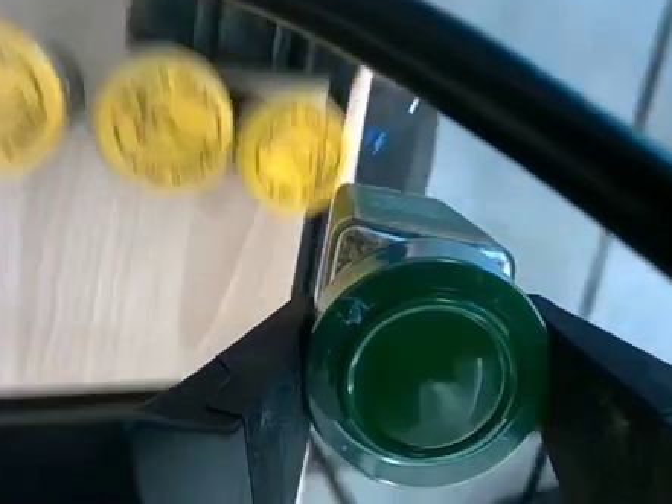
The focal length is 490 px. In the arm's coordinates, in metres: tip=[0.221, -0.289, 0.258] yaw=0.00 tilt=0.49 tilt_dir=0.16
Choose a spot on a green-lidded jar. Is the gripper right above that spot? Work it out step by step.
Green-lidded jar: pixel (427, 358)
Going straight down, the gripper lands at: (420, 317)
Offset right in the picture ≈ -0.012 m
Offset up in the picture ≈ 0.003 m
Picture right, in the arm's axes = (cos(yaw), sin(yaw)) = (cos(0.00), sin(0.00)) = (1.000, 0.000)
Picture up, in the arm's axes = (-sin(yaw), cos(yaw)) = (0.000, 1.000)
Move = offset right × picture right + offset up × picture up = -0.012 × (1.000, 0.000) + 0.003 × (0.000, 1.000) = (-0.012, 0.003) m
Target = tip + move = (0.221, -0.289) + (-0.012, 0.003) = (0.209, -0.286) m
Length of the move = √((-0.012)² + 0.003²) = 0.012 m
Lined up (within 0.02 m)? 0.012 < 0.02, so yes
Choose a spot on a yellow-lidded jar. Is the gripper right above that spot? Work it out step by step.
Yellow-lidded jar: pixel (162, 113)
Going straight down, the gripper lands at: (420, 317)
Offset right in the picture ≈ -0.038 m
Offset up in the picture ≈ 0.040 m
Picture right, in the arm's axes = (cos(yaw), sin(yaw)) = (cos(0.00), sin(0.00)) = (1.000, 0.000)
Picture up, in the arm's axes = (-sin(yaw), cos(yaw)) = (0.000, 1.000)
Move = offset right × picture right + offset up × picture up = -0.038 × (1.000, 0.000) + 0.040 × (0.000, 1.000) = (-0.038, 0.040) m
Target = tip + move = (0.221, -0.289) + (-0.038, 0.040) = (0.183, -0.249) m
Length of the move = √((-0.038)² + 0.040²) = 0.055 m
Lined up (within 0.02 m)? 0.055 ≥ 0.02, so no
